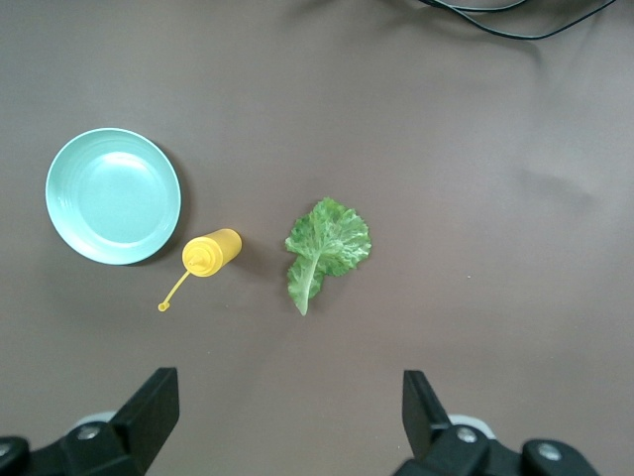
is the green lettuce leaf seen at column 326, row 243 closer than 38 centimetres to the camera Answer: No
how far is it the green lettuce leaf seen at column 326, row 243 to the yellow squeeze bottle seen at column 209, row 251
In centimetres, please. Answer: I get 18.7 centimetres.
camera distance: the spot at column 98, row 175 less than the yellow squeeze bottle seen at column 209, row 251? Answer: No
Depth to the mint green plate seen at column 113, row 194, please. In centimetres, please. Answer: Roughly 57.7 centimetres from the viewpoint.
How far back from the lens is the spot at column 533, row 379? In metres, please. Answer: Its depth is about 0.615 metres.
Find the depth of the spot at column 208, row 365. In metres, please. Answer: 0.614 metres from the camera.
